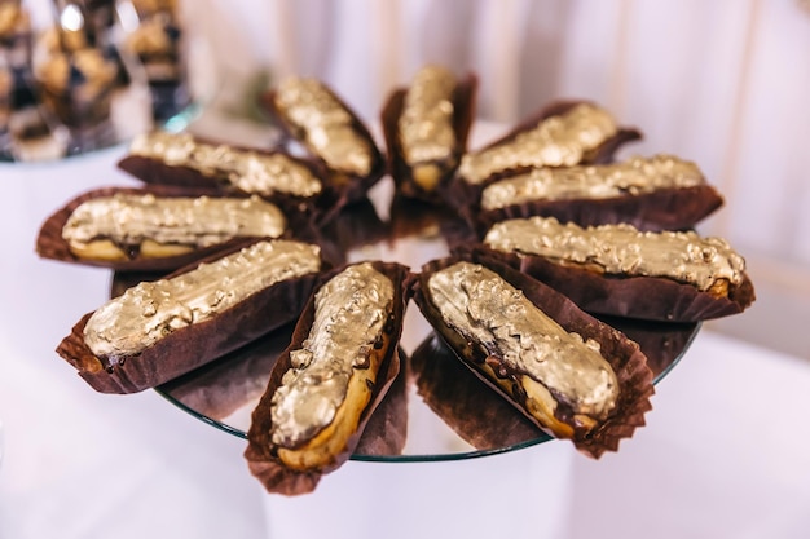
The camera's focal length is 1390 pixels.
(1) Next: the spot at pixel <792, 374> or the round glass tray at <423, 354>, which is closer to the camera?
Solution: The round glass tray at <423, 354> is closer to the camera.
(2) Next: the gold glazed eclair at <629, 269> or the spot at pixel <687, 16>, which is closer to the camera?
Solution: The gold glazed eclair at <629, 269> is closer to the camera.
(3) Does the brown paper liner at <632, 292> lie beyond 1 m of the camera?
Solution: No.
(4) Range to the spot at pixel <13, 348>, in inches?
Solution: Estimated at 29.8 in.
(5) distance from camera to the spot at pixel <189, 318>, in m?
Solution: Looks like 0.611 m.
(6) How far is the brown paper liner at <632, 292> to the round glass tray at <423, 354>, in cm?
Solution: Estimated: 9.8 cm.
